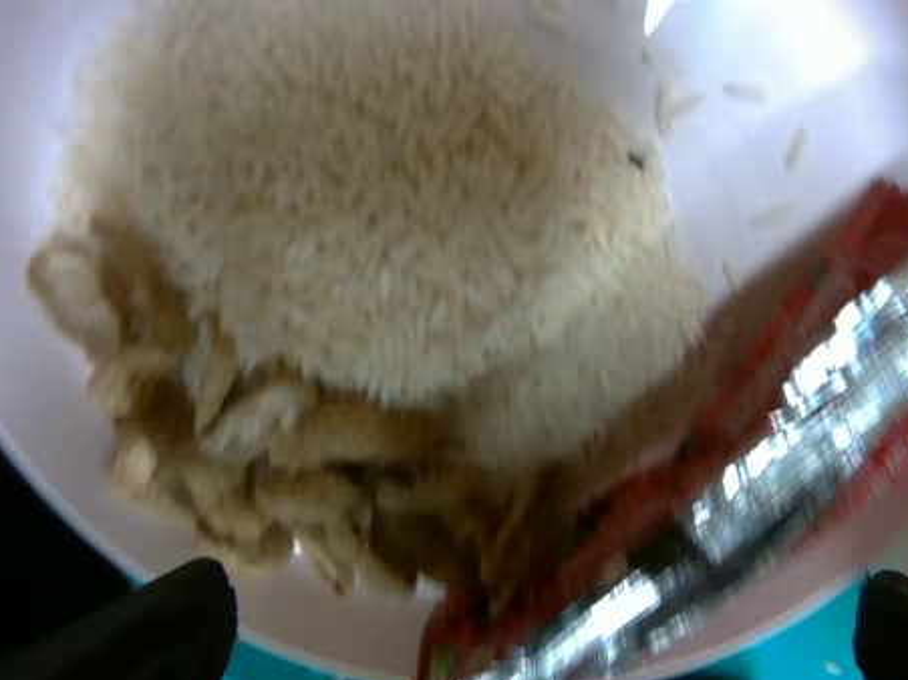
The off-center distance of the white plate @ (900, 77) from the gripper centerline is 56 millimeters to the right.
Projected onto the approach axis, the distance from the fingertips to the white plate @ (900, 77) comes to 40 millimeters.
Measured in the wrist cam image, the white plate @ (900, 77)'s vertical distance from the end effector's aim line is 68 millimeters up.
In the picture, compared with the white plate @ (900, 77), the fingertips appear lower.
